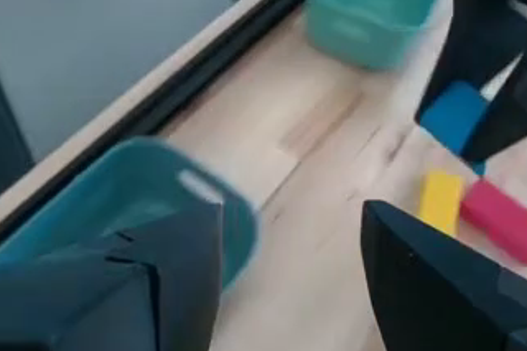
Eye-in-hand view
Operator: 5.5 centimeters of clearance, enough for the small blue block at [453, 114]?
[A] Yes
[B] No
Robot: [A] Yes
Operator: How far is the small blue block at [453, 114] to the red block at [511, 226]?
[A] 17 centimeters
[B] 8 centimeters
Robot: [A] 17 centimeters
Operator: Guess how far the small blue block at [453, 114] is from the lens.
[A] 6 centimeters
[B] 24 centimeters
[C] 49 centimeters
[D] 12 centimeters
Robot: [B] 24 centimeters
